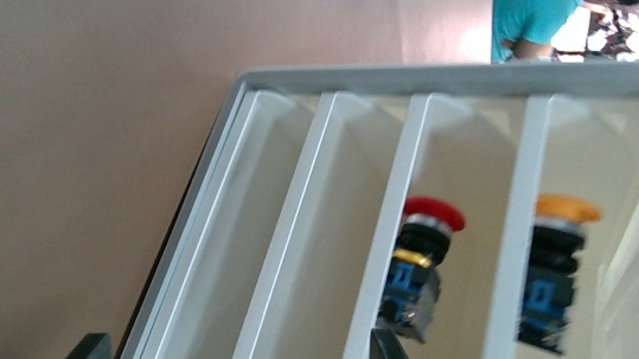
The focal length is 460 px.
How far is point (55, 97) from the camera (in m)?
0.247
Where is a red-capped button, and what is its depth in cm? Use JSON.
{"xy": [422, 260], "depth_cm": 24.9}
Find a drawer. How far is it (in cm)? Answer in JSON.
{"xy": [280, 271], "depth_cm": 28.6}
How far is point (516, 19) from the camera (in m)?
1.797
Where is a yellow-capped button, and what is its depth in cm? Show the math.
Pixel: (558, 267)
Edge pixels: (532, 345), (571, 197)
Apparent size = √((571 - 532)² + (345 - 197)²) = 153 px
True size ≈ 7.8 cm
Depth = focal length × true size / apparent size = 460 × 7.8 / 153 = 23.5 cm
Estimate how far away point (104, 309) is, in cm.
29.3
